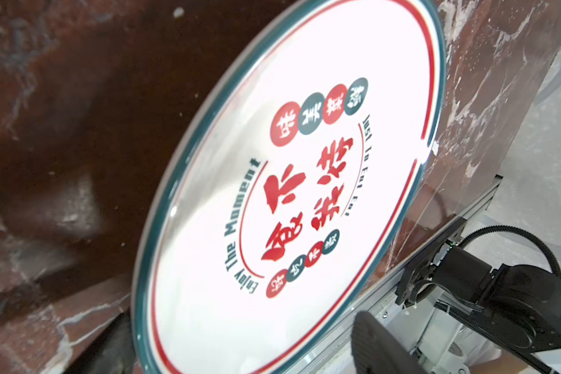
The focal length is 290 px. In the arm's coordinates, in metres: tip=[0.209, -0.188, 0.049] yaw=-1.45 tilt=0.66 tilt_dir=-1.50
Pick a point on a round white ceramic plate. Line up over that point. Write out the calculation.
Round white ceramic plate: pixel (291, 179)
Where the gripper would land: (191, 265)
Gap right in the picture: about 0.058 m
Gap up in the picture: about 0.014 m
Picture right, in the arm's axes = (cos(yaw), sin(yaw)) = (cos(-1.45), sin(-1.45)) = (0.121, -0.993)
Picture up, in the arm's axes = (-sin(yaw), cos(yaw)) = (0.993, 0.121)
Move = gap right * picture right + gap up * picture up = 0.058 * (0.121, -0.993) + 0.014 * (0.993, 0.121) = (0.021, -0.056) m
Goal = tip + move = (0.209, -0.188) + (0.021, -0.056) = (0.230, -0.244) m
Distance to move = sqrt(0.021^2 + (-0.056)^2) = 0.060 m
Lined up to begin with (within 0.02 m)? 0.060 >= 0.02, so no
